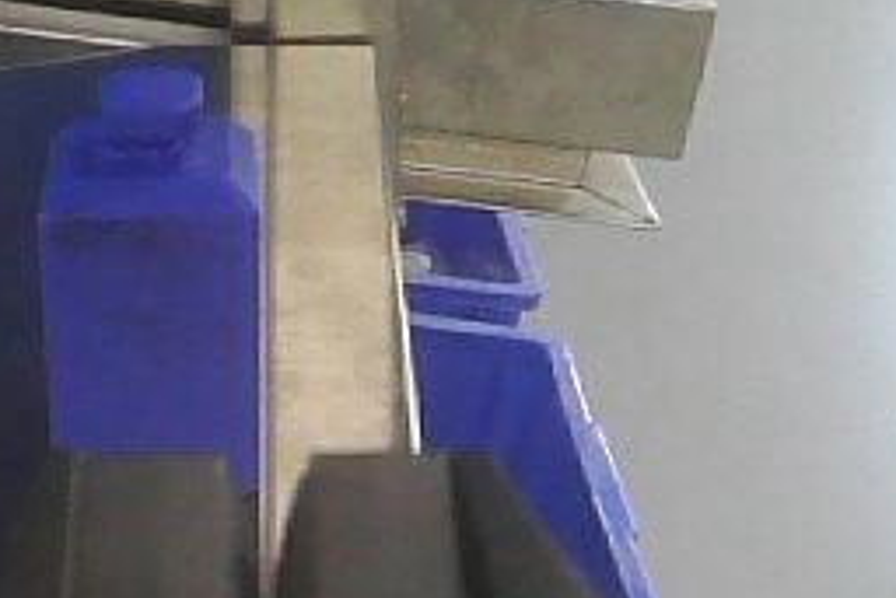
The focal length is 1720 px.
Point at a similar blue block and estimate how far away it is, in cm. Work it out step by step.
Position in the image: (148, 229)
Edges: (43, 278), (260, 278)
Size in the image = 260 − 43 = 217 px
True size ≈ 4.5 cm
Distance from the camera = focal length × true size ÷ size in the image = 1720 × 4.5 ÷ 217 = 35.7 cm
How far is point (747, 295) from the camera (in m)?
2.148
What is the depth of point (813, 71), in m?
2.886
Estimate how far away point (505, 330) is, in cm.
122.0
